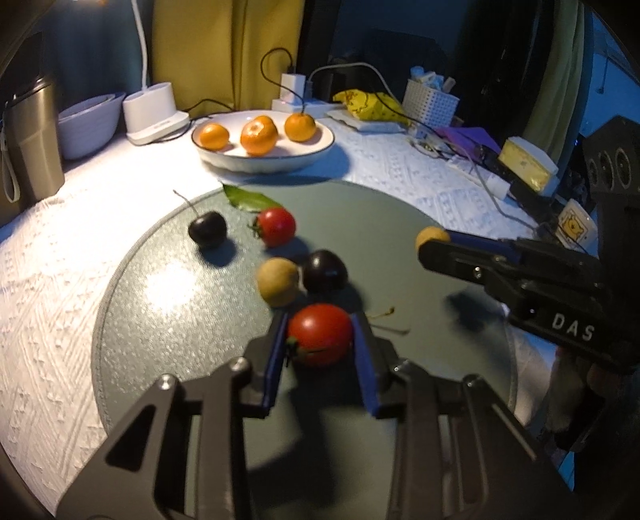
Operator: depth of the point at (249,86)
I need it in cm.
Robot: It's roughly 36.2 centimeters from the lens.
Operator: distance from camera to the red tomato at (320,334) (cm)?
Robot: About 10.2 centimeters from the camera.
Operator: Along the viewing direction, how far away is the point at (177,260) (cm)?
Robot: Looks like 15.1 centimeters.
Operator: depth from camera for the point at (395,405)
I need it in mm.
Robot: About 65 millimeters from the camera.
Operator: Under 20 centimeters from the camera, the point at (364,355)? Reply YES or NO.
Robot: YES
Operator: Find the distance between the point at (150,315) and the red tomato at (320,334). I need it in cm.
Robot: Somewhere around 10.5 centimeters.
